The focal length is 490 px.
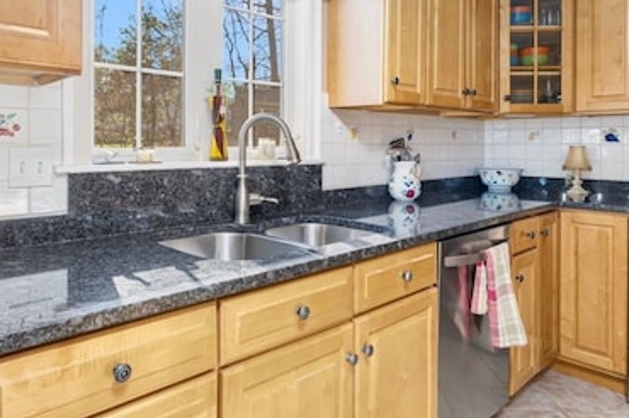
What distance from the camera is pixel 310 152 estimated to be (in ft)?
7.40

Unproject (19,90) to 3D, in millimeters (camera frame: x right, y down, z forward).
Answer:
(-842, -336, 1273)

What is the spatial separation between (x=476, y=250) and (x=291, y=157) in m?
0.83

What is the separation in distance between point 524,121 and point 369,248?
2281 millimetres

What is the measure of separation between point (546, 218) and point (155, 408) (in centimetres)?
222

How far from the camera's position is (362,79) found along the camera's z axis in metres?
2.15

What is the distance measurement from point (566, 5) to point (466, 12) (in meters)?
0.73

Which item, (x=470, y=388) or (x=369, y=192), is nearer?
(x=470, y=388)

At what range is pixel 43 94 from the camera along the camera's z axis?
4.34ft

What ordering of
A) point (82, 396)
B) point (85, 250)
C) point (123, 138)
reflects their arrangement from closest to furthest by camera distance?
point (82, 396)
point (85, 250)
point (123, 138)

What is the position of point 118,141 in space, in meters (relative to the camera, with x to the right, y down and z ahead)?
(-0.70, -0.24, 1.63)

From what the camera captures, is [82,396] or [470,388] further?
[470,388]

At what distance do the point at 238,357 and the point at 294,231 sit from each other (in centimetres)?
83

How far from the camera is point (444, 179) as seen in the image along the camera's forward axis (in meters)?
3.08

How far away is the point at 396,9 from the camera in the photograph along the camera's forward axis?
2085 mm

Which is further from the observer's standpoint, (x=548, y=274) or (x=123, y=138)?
(x=548, y=274)

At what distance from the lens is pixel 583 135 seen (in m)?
3.14

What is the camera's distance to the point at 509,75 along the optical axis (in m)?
2.86

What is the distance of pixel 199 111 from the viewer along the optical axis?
1.87 metres

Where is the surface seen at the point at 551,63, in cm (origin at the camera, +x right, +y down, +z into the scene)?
(135, -85, 292)

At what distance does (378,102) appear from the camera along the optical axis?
2125mm

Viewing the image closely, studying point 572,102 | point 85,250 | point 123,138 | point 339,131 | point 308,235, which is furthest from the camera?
point 572,102

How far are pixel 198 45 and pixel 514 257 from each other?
1662 mm
